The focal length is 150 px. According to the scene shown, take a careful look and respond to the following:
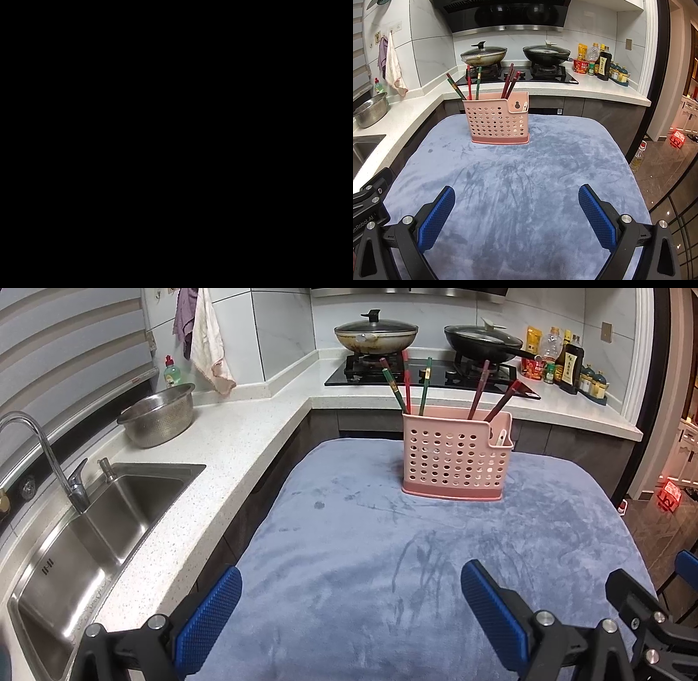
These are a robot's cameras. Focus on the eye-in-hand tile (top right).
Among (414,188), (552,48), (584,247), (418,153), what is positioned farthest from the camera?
(552,48)

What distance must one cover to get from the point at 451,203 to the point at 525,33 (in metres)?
1.34

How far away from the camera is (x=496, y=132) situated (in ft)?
1.49

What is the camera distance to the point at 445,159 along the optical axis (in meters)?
0.42

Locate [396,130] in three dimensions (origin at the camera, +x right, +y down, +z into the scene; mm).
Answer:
(-535, -44, 464)

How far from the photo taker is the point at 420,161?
0.41 m

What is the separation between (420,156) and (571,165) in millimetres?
482

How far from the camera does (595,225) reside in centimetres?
7.5

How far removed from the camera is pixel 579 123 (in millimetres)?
577

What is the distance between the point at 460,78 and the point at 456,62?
414mm

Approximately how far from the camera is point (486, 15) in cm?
83.0

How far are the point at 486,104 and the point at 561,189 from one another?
29.3cm

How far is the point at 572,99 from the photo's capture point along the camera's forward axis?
81.2cm

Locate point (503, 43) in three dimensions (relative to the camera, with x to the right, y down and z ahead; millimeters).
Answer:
(-170, -823, 1092)

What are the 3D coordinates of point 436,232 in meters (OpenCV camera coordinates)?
(-0.054, 0.057, 0.069)

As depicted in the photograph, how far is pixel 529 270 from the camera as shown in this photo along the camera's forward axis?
196 millimetres

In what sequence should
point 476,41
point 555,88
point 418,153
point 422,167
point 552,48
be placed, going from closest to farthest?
point 422,167 < point 418,153 < point 555,88 < point 552,48 < point 476,41

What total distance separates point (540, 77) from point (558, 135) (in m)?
0.57

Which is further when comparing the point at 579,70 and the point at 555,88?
the point at 579,70

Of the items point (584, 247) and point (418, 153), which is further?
point (418, 153)

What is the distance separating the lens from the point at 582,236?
9.55 inches

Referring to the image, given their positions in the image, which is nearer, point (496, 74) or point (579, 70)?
point (496, 74)

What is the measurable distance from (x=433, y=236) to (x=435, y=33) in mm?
1214
